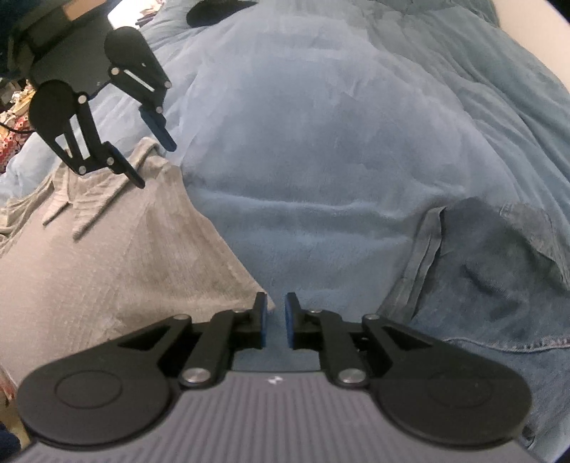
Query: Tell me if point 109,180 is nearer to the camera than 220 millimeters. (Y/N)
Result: N
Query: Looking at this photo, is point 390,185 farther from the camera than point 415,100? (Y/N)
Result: N
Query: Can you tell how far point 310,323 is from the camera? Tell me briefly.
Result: 96 millimeters from the camera.
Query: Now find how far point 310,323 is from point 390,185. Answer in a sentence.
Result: I'd say 196 millimeters.
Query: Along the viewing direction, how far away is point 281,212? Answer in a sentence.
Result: Its depth is about 234 millimeters.
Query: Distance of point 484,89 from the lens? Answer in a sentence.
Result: It's roughly 424 millimeters from the lens.
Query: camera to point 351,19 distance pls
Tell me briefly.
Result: About 478 millimeters from the camera.
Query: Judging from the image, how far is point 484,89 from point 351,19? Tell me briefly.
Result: Around 376 millimeters.
